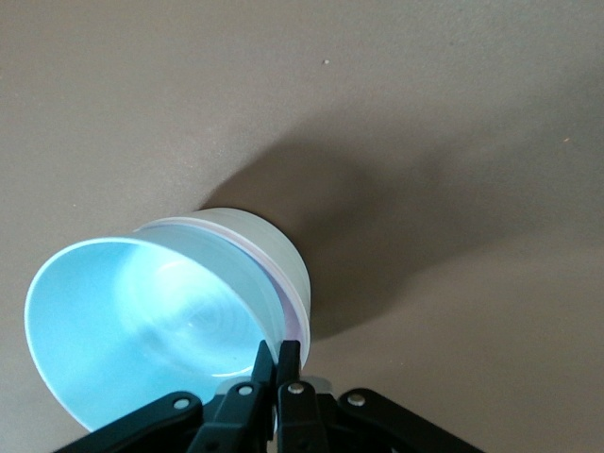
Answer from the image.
Query: Depth to the spot at pixel (352, 237), please. Measure in cm.
Result: around 20 cm
Query: Depth to the white bowl at (273, 249), please. Measure in cm.
Result: around 18 cm
Query: Depth to the light blue bowl at (142, 303), please. Measure in cm.
Result: around 19 cm
